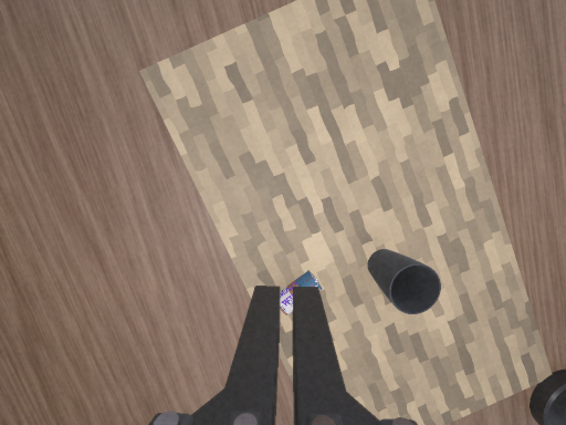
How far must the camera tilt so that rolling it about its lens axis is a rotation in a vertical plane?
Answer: 81°.
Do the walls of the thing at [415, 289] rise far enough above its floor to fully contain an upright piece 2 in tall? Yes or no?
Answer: Yes.
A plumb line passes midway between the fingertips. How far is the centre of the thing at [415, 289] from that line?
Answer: 6 in.
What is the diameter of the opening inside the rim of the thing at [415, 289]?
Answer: 2 in.
